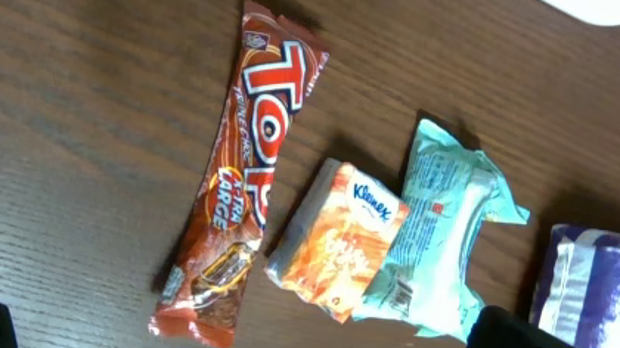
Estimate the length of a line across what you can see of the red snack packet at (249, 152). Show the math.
True span ~ 16.9 cm
Endpoints: (194, 338), (289, 21)
Apparent span = sqrt((289 - 194)**2 + (338 - 21)**2) = 331 px
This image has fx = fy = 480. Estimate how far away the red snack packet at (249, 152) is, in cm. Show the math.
Distance from the camera = focal length * true span / apparent span = 480 * 16.9 / 331 = 24.5 cm
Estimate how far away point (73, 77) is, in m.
0.230
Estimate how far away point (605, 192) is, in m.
0.345
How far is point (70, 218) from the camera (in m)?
0.239
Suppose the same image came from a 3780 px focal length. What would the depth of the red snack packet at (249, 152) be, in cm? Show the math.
Distance from the camera = focal length * true span / apparent span = 3780 * 16.9 / 331 = 193.0 cm
